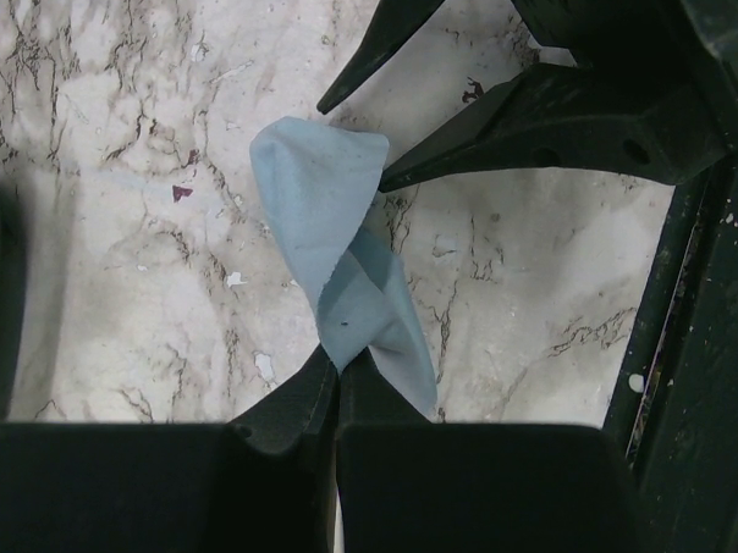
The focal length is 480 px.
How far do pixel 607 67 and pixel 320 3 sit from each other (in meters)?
0.131

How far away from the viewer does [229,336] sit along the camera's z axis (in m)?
0.218

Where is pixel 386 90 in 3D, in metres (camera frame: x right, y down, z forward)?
(0.008, -0.080, 0.208)

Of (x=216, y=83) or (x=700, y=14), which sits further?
(x=216, y=83)

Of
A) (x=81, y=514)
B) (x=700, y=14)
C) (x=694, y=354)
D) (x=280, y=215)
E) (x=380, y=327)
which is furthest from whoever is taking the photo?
(x=694, y=354)

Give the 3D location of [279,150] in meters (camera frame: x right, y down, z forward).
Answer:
(-0.031, -0.043, 0.163)

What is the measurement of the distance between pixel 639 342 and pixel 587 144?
12.2cm

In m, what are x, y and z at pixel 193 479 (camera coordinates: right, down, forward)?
(-0.012, 0.013, 0.031)

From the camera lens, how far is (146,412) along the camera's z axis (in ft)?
0.730

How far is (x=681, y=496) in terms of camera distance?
212 millimetres

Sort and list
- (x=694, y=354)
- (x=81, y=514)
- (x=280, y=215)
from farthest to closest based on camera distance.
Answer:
1. (x=694, y=354)
2. (x=280, y=215)
3. (x=81, y=514)

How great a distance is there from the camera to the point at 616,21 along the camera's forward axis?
0.111 m

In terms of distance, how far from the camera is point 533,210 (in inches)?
8.16

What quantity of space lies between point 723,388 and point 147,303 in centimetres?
26.1

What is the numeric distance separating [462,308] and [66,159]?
7.57 inches

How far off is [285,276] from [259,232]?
0.023 meters

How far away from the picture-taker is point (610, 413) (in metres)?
0.211

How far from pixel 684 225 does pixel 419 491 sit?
0.223 meters

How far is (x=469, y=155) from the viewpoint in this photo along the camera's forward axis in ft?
0.526

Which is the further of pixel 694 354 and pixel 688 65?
pixel 694 354

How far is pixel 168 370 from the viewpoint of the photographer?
0.221 m

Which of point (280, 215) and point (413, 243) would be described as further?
point (413, 243)

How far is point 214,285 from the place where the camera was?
0.712ft
